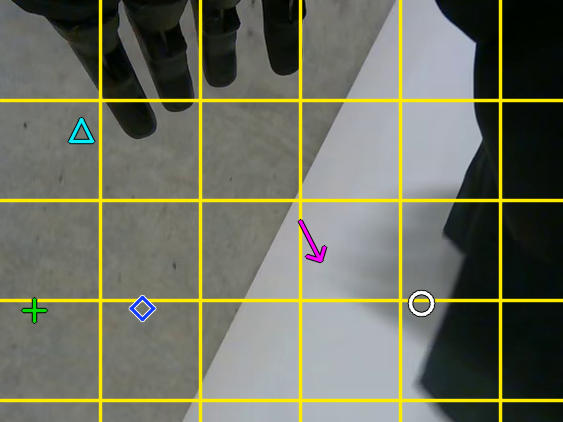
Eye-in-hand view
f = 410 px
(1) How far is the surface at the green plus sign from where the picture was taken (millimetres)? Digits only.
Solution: 472
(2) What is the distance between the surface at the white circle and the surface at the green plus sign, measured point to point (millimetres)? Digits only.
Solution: 449
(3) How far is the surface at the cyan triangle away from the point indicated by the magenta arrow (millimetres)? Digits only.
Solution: 322
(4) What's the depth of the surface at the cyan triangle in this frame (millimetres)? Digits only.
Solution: 480
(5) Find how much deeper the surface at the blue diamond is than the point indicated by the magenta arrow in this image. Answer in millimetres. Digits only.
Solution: 138
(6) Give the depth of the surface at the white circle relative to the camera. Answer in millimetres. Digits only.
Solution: 214
